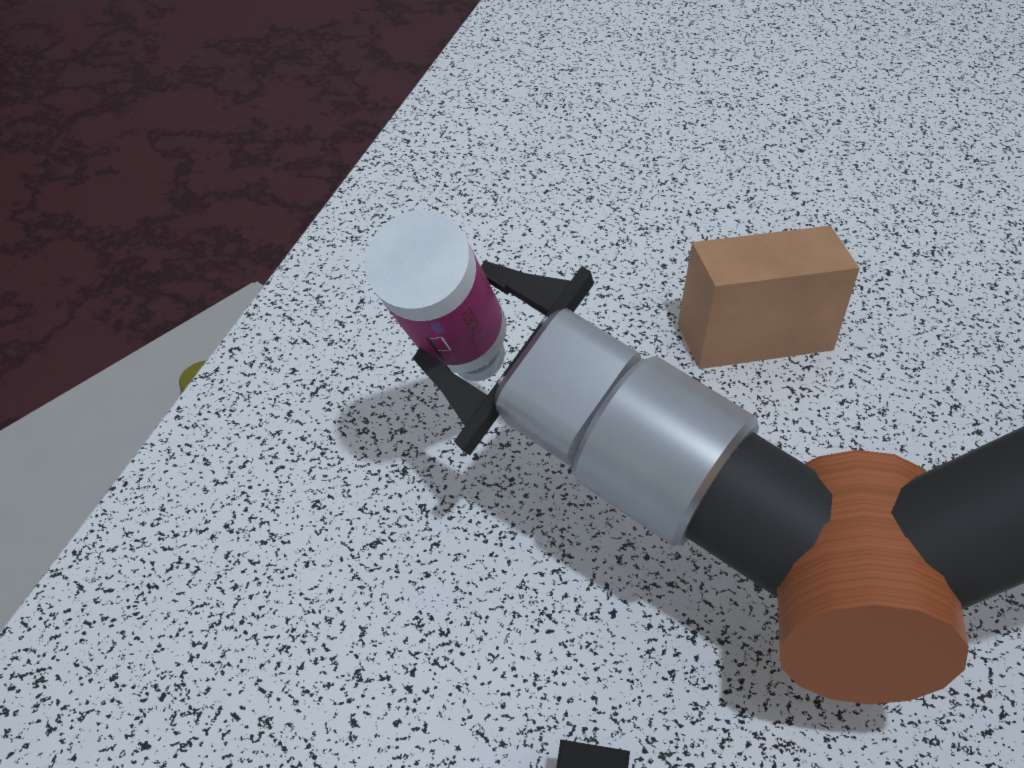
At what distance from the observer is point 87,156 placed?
2.45m

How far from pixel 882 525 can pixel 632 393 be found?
0.373 ft

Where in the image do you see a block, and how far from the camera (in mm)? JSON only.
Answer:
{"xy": [766, 296], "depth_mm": 627}

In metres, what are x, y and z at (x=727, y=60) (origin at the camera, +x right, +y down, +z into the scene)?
(0.180, -0.270, 0.920)

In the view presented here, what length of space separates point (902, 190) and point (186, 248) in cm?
172.0

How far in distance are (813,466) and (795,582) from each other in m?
0.06

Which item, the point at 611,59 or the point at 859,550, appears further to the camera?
the point at 611,59

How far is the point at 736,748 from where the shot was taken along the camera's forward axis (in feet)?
1.60

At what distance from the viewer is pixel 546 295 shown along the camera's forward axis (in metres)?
0.52

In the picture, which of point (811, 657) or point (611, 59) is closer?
point (811, 657)

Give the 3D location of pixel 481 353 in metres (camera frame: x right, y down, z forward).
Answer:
(-0.015, -0.015, 0.535)

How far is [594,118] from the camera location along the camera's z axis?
2.797 feet

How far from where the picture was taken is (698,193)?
2.577 ft

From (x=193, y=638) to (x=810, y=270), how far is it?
384mm

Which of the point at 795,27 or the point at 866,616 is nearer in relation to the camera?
the point at 866,616

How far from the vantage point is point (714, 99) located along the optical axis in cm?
87.6

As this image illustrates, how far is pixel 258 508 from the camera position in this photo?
0.58m

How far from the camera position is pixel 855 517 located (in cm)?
44.2
